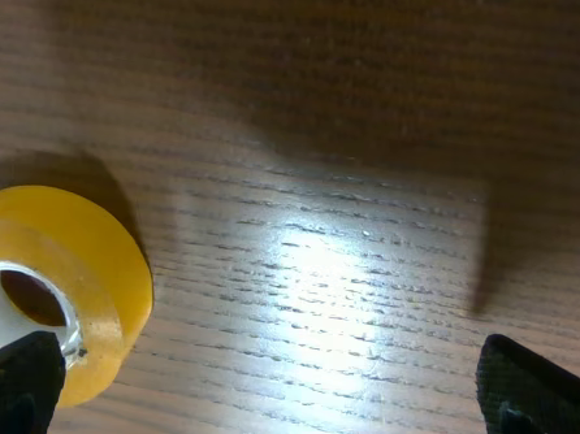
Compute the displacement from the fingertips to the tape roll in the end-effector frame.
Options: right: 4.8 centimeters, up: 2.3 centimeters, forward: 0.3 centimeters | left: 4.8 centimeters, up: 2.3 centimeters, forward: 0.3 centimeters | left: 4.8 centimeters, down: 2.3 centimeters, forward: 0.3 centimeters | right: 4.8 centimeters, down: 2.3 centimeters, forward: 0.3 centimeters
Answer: left: 4.8 centimeters, up: 2.3 centimeters, forward: 0.3 centimeters
